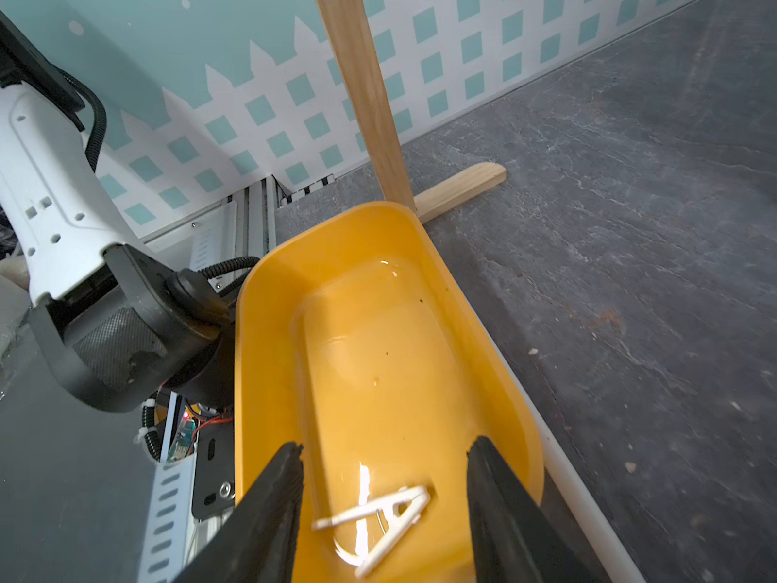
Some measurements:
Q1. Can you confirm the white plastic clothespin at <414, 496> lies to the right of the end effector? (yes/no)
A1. yes

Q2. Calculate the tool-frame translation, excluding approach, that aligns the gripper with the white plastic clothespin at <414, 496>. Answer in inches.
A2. right by 0.8 in, then down by 4.6 in

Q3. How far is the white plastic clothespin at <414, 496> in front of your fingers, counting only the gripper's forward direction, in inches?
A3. around 2.6 in

